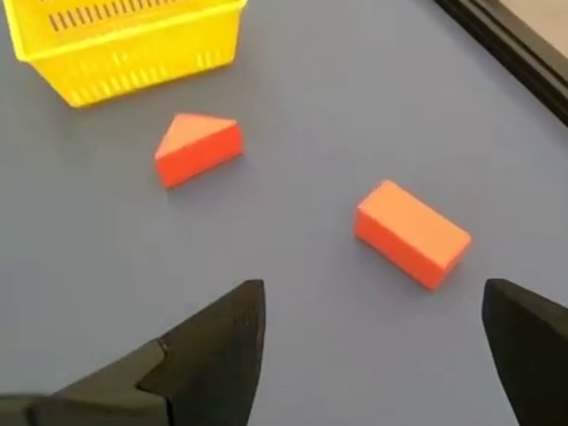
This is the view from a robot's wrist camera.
How much more depth does the rectangle seen at (412, 233) have than the surface at (236, 401)? Report lengths in inches. Tell me briefly. About 7 inches further away.
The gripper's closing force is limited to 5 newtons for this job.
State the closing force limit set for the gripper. The closing force limit is 5 newtons.
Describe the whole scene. Two orange-red blocks, one wedge-shaped and one rectangular, sit apart on a plain grey surface. Part of a yellow slotted basket is at the top left, and a dark strip beside a tan area crosses the top right corner. Two dark gripper fingers reach in from the bottom left and bottom right.
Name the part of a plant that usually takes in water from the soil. The roots usually take in water from the soil.
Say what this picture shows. It shows a close view of a grey surface with two orange-red blocks, part of a yellow basket, and dark gripper fingers at the bottom.
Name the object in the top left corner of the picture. It is a yellow plastic basket with slots in it.
What distance is the triangle seen at (198, 146) from the camera at? Report lengths in inches. Tell me briefly. Looks like 12 inches.
